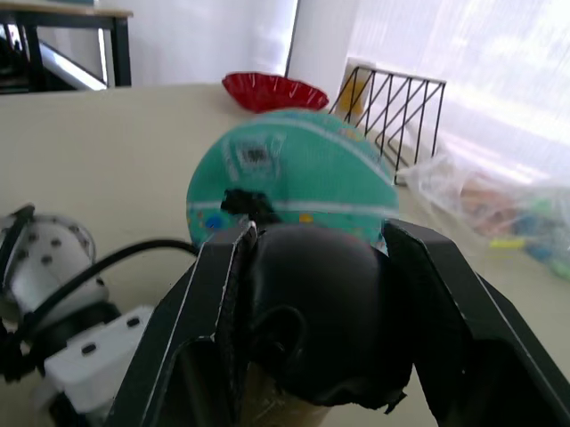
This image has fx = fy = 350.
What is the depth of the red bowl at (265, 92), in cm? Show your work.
Real size ≈ 23.1 cm
Edge pixels: (228, 92), (325, 92)
Size in pixels = 325 - 228 = 97 px
Depth = focal length * real size / size in pixels = 350 * 23.1 / 97 = 83.4 cm
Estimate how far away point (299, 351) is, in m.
0.063
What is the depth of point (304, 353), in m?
0.063
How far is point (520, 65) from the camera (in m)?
0.655
